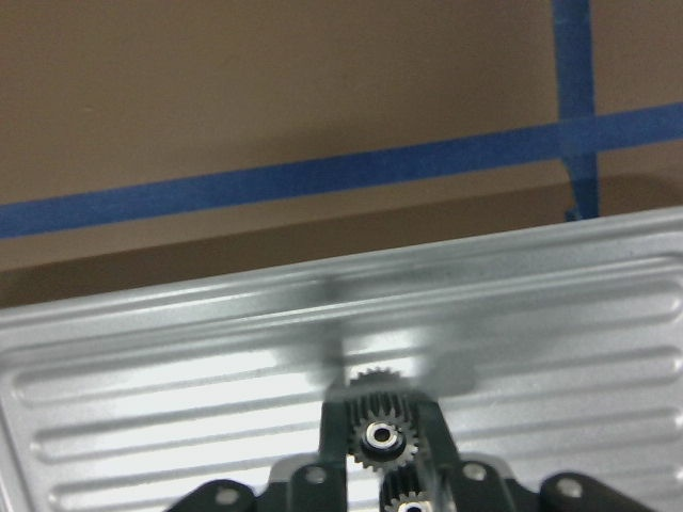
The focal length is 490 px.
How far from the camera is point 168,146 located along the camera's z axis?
0.142 meters

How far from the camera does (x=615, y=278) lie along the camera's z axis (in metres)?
0.143

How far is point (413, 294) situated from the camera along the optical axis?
0.146m

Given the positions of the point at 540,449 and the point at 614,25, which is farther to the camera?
the point at 540,449

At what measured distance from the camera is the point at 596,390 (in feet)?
0.493

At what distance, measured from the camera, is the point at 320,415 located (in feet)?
0.503

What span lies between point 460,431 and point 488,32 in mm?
118

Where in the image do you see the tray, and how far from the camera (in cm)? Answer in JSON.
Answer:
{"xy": [161, 352], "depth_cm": 15.1}

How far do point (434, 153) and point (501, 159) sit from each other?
0.062 ft

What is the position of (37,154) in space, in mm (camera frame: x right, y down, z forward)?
(-90, -29, 143)

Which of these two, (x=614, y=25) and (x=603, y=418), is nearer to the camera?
(x=614, y=25)

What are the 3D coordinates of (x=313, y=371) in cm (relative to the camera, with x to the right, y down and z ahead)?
(-1.1, 3.7, 15.2)

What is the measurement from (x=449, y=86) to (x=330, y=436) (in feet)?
0.335

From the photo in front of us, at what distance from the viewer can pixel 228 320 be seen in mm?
149

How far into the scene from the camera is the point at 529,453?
0.509 feet

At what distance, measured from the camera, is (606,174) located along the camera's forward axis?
13.9cm

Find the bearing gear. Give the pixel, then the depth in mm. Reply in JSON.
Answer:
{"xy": [379, 433], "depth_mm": 147}

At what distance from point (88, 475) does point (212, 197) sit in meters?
0.101
